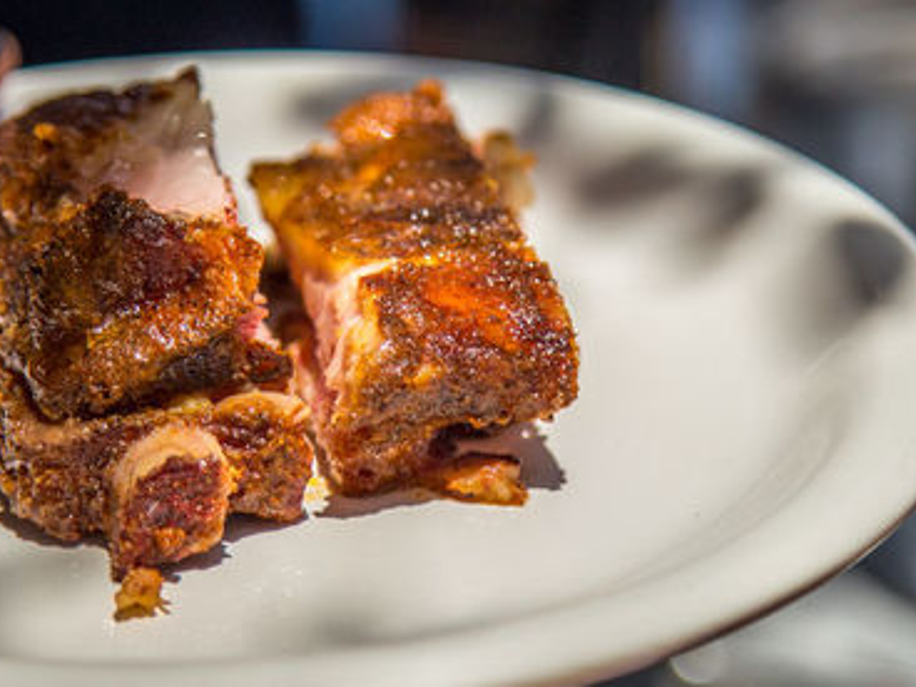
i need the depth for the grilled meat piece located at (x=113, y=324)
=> 32.8 cm
